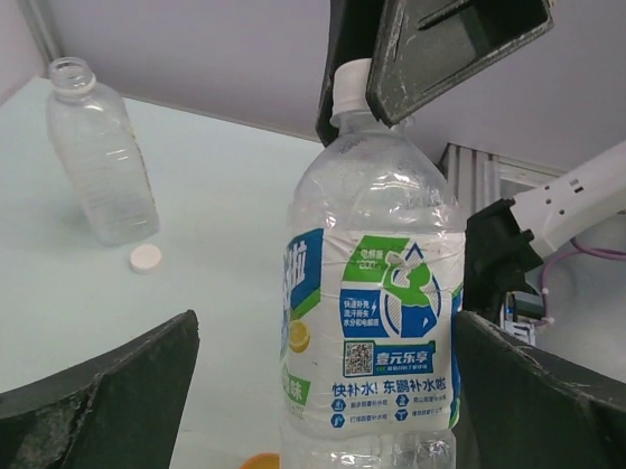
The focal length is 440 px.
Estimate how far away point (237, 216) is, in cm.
63.1
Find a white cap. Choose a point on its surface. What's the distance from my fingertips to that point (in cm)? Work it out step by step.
Where the fingertips would meet: at (324, 324), depth ≈ 14.9 cm
White cap: at (352, 75), depth ≈ 15.6 cm
Forward = object depth − fingertip depth = 15.6 − 14.9 = 0.7 cm
Right of the fingertips ≈ 1.0 cm
Down from the fingertips ≈ -8.8 cm
Total distance = √(forward² + right² + down²) = √(0.7² + 1.0² + (-8.8)²) = 8.9 cm
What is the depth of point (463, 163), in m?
0.75
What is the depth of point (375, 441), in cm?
14.6
